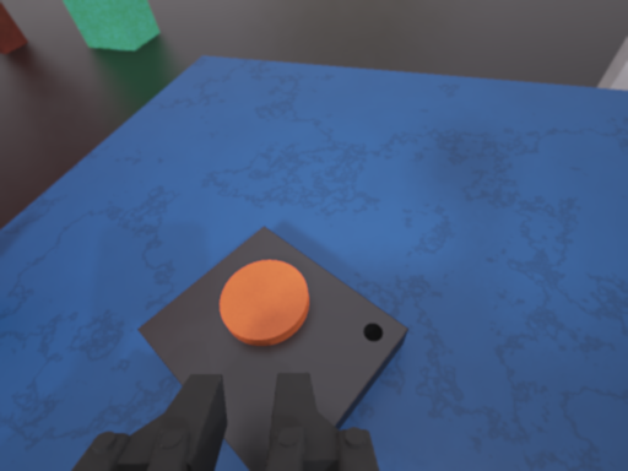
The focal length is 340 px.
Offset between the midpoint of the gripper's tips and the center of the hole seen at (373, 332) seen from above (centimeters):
5.6 centimetres
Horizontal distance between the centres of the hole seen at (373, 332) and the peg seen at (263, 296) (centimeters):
5.2 centimetres
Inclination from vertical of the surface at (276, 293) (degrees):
90 degrees
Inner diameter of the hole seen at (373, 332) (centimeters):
0.9 centimetres
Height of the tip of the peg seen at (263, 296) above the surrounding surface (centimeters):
0.7 centimetres
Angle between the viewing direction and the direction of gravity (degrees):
39 degrees
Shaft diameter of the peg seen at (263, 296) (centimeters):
4.2 centimetres
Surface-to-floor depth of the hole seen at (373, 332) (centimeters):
1.5 centimetres
